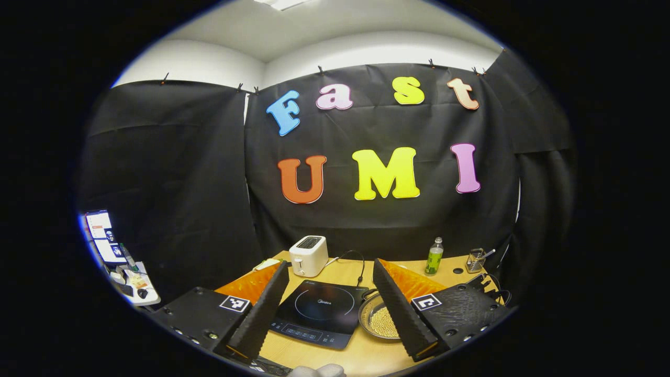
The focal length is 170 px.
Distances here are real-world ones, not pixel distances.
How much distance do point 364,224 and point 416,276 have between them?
816mm

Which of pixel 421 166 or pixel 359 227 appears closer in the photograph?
pixel 421 166

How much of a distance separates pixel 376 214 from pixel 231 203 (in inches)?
37.05

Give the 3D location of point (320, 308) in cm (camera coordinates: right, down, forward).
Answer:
(-4.5, 43.7, 42.6)

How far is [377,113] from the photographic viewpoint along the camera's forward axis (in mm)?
855

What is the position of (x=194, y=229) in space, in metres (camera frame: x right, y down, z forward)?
(-0.878, 0.273, 0.763)

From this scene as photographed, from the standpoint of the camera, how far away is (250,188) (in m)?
1.11

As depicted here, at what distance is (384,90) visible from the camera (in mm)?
821

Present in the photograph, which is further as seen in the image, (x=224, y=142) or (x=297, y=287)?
(x=224, y=142)

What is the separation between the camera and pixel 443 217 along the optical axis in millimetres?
769

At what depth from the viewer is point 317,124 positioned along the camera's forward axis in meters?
0.96

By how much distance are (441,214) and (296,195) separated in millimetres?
864

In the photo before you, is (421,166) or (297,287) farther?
(421,166)

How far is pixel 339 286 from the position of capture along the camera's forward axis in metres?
0.56

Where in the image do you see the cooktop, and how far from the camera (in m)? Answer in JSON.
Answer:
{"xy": [319, 311], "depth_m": 0.405}

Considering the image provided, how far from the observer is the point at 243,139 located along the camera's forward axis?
1.09 m

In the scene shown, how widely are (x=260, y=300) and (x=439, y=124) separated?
1.07m

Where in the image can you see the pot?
(366, 314)

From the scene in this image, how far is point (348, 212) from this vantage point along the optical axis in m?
0.93
